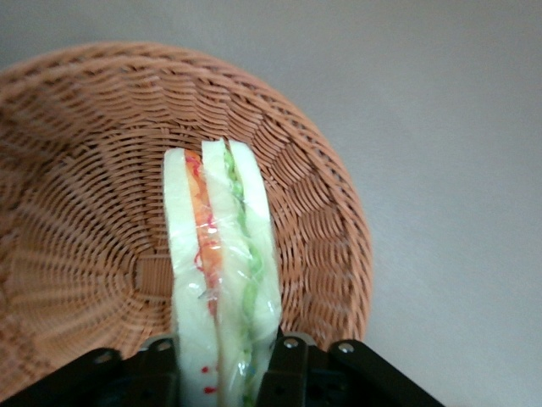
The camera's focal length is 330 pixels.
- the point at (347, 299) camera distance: 0.22 m
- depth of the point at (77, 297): 0.24 m
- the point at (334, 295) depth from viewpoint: 0.23 m
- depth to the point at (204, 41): 0.24 m
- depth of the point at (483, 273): 0.28 m
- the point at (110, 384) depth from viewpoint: 0.10 m
